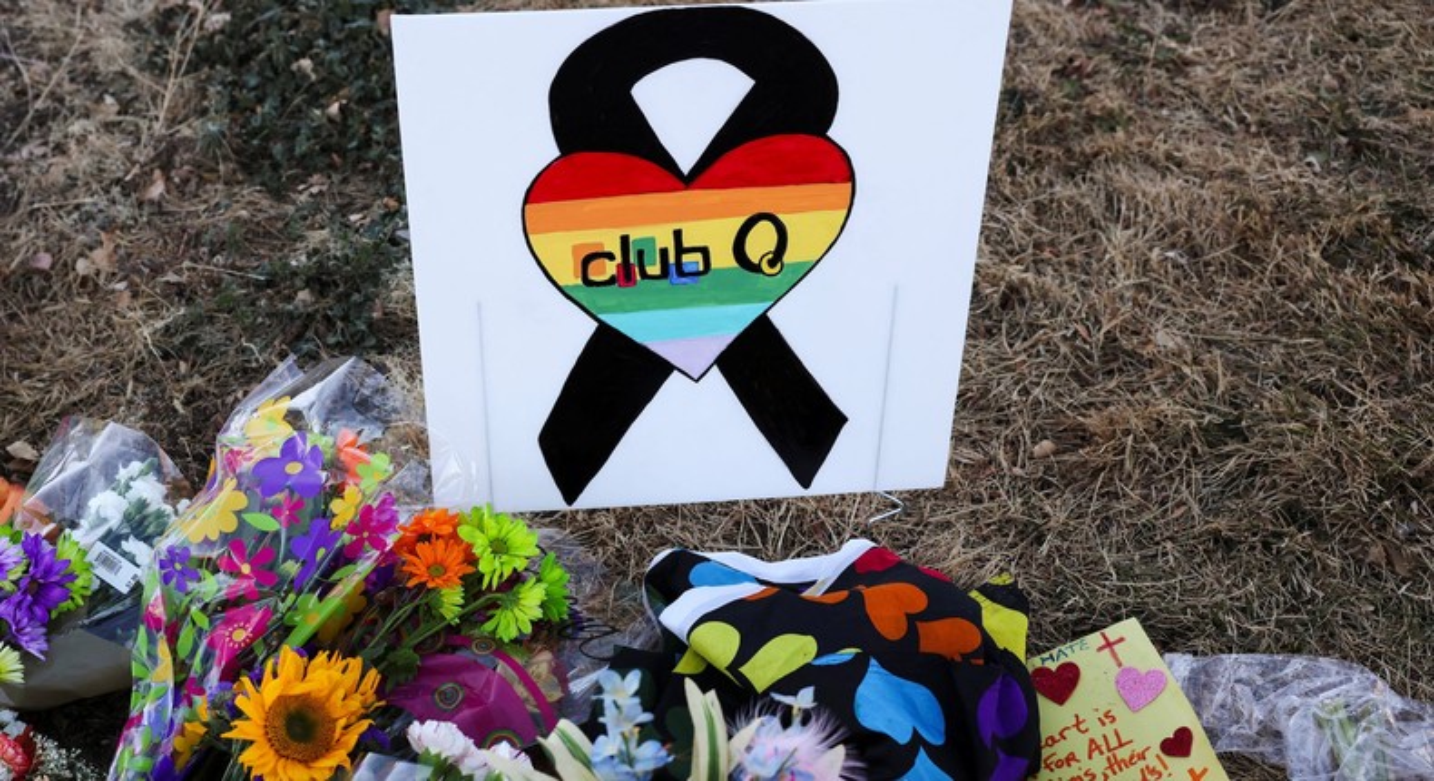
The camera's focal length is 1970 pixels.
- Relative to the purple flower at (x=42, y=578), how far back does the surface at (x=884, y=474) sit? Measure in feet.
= 1.0
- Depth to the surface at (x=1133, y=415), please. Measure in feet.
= 8.3
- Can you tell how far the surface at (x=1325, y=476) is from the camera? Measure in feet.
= 8.1
